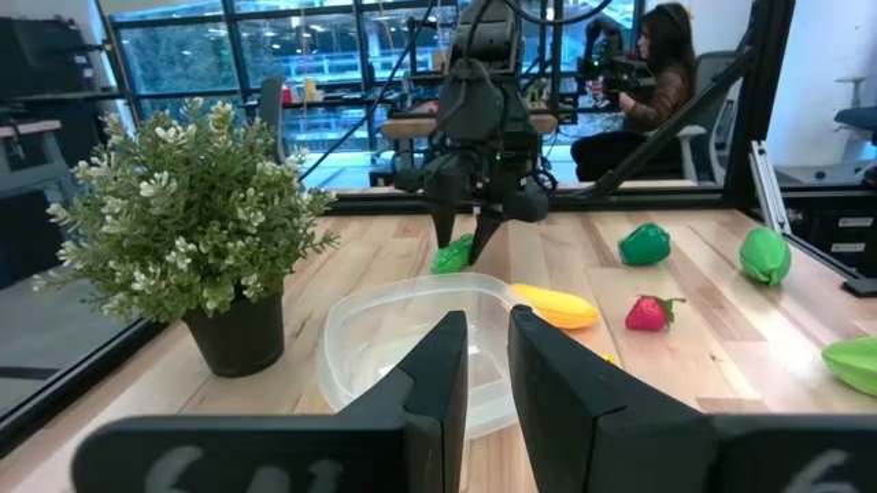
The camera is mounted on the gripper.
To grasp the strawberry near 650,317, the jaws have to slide right.
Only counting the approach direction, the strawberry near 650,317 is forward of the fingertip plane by 0.270 m.
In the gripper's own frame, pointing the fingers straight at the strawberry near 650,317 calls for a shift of 0.182 m right and 0.142 m down.
